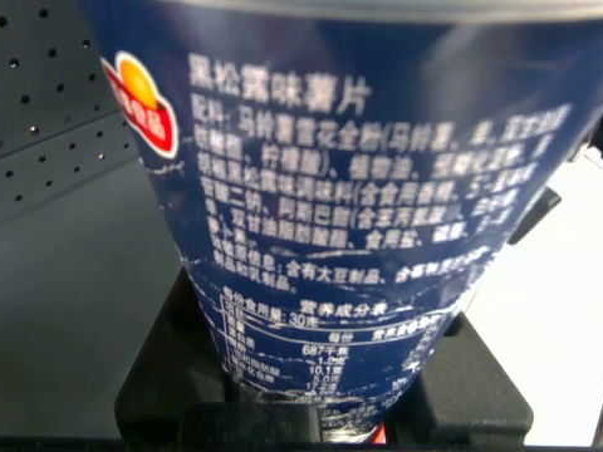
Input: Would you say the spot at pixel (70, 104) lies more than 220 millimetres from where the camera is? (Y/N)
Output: Y
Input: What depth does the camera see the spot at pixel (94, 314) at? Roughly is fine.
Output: 252 millimetres
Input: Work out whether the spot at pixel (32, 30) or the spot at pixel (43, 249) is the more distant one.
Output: the spot at pixel (43, 249)
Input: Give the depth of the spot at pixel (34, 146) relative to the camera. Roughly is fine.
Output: 268 millimetres
